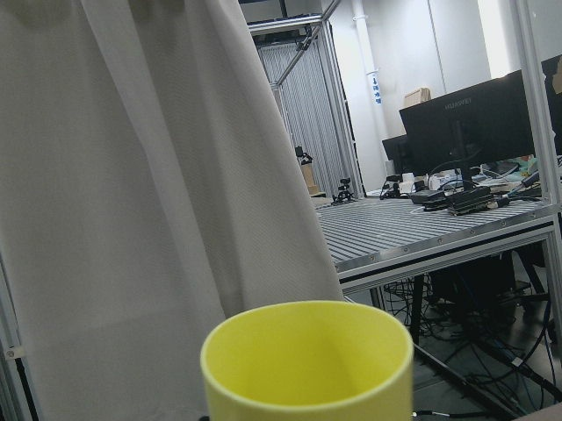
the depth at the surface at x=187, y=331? 29.8 in.
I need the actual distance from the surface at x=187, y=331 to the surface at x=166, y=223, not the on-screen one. 8.0 in.
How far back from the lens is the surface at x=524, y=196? 42.8 in.
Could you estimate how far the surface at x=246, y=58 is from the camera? 27.7 in.
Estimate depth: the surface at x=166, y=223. 29.8 in.
